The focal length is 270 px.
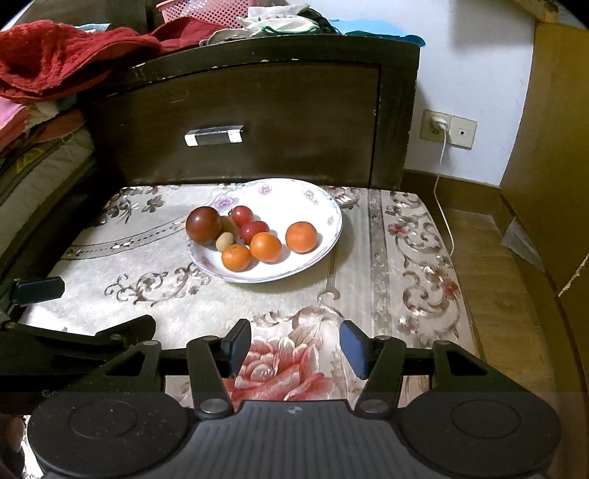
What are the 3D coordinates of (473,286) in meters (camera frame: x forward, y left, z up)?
(0.583, -0.448, -0.067)

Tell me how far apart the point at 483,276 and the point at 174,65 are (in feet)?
2.622

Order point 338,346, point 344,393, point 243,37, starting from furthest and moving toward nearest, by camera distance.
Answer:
point 243,37 → point 338,346 → point 344,393

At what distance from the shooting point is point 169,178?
16.95 inches

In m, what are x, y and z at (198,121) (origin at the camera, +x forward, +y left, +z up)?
(0.347, 0.143, 0.203)

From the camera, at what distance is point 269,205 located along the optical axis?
1.187 ft

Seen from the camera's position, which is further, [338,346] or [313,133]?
[313,133]

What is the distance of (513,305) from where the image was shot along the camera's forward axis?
1.724 ft

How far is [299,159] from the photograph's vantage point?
14.79 inches

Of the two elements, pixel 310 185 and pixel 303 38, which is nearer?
pixel 303 38

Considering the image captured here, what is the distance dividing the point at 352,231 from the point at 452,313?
156 millimetres

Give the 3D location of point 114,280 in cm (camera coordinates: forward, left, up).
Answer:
(30.1, 23.9, -2.7)

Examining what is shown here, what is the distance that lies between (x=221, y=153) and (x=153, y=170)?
0.478 ft

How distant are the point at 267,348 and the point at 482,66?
2.682 ft

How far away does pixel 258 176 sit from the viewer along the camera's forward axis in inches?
16.00

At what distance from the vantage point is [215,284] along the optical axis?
292mm

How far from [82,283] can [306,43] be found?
0.429 m

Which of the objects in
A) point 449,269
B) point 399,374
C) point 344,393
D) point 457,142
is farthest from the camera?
point 457,142

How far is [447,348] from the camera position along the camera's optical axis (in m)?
0.078

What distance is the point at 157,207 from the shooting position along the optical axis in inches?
15.91

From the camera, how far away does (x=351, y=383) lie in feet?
0.673

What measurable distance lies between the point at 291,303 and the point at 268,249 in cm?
6.0

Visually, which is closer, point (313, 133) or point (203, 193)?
point (313, 133)
